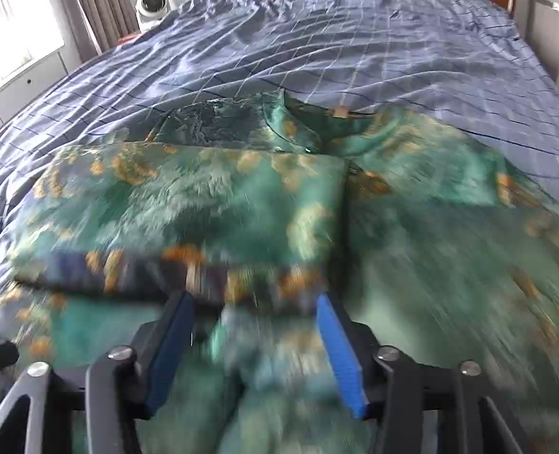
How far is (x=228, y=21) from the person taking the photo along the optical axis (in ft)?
2.771

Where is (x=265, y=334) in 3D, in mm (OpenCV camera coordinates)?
(-7, 61, 159)

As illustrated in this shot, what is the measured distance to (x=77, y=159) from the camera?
27.5 cm

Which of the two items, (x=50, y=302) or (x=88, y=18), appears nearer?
(x=50, y=302)

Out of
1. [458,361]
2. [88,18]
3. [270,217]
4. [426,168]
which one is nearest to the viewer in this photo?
[458,361]

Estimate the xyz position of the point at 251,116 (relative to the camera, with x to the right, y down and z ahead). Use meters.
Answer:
(-0.030, -0.124, 0.312)

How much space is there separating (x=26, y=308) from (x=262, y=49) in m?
0.624

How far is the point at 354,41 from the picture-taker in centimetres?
59.5

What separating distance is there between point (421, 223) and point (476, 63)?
63.1 centimetres

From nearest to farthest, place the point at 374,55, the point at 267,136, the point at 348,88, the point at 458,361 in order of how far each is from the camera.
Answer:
the point at 458,361
the point at 267,136
the point at 348,88
the point at 374,55

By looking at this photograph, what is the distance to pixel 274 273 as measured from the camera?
176 mm

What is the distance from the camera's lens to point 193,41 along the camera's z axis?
69.3 centimetres

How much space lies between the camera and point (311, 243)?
0.610 feet

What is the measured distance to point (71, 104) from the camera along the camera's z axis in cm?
50.2

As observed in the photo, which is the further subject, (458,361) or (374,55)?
(374,55)

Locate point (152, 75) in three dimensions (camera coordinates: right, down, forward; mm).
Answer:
(-271, -331, 537)

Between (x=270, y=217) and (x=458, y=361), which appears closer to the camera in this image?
(x=458, y=361)

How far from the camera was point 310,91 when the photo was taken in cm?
40.3

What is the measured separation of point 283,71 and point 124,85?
35.5 centimetres

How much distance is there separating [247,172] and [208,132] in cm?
9.6

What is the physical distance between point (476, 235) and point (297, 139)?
0.189 metres

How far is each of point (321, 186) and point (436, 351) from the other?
14.0 cm

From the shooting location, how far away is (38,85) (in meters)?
1.278
